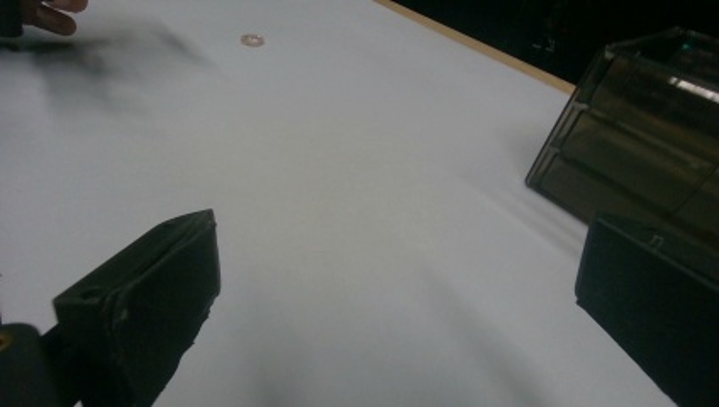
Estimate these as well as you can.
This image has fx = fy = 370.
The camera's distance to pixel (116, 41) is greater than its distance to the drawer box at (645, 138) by 160 mm.
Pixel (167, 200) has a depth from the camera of 217 mm.
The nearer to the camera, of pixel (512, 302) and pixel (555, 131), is pixel (512, 302).
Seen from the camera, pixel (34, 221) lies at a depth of 195 mm.
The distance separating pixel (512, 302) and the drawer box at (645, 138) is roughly 122 mm.
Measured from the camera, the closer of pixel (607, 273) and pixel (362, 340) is pixel (607, 273).
